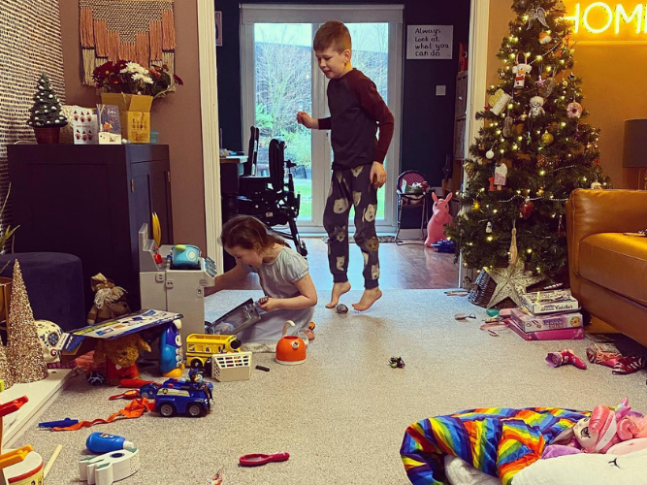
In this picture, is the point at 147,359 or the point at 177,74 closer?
the point at 147,359

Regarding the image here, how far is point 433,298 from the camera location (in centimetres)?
375

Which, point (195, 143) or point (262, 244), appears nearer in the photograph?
point (262, 244)

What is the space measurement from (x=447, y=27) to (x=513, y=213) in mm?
3711

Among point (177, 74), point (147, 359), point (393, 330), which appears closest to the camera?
point (147, 359)

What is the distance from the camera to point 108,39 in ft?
12.0

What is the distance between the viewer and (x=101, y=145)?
275cm

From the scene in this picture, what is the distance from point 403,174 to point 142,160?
12.7 ft

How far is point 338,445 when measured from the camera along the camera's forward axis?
186 cm

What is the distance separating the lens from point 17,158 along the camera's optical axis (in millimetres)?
2782

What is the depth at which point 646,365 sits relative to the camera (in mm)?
2570

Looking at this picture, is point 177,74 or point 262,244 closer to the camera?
point 262,244

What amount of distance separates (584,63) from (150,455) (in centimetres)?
340

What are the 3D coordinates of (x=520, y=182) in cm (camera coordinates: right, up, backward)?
(110, 33, -344)

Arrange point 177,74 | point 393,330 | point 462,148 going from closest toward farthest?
point 393,330 < point 177,74 < point 462,148

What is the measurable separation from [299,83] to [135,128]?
375cm

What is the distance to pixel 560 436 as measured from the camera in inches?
54.0

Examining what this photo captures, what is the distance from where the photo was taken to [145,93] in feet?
11.2

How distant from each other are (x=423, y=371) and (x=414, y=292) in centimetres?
143

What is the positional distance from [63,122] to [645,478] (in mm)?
2803

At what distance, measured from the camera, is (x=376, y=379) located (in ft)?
7.91

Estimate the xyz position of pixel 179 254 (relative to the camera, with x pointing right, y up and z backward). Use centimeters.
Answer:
(-62, -5, -263)

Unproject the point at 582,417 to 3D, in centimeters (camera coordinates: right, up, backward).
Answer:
(60, -41, -144)
